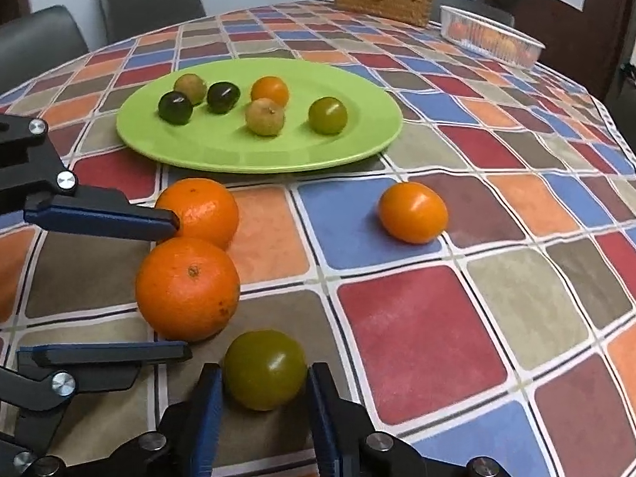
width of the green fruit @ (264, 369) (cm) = 2.8
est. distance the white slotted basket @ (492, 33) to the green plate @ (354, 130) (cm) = 59.9
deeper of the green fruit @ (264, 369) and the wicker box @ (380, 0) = wicker box
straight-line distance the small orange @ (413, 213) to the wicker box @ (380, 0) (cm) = 87.5
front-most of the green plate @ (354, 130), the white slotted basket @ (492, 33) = green plate
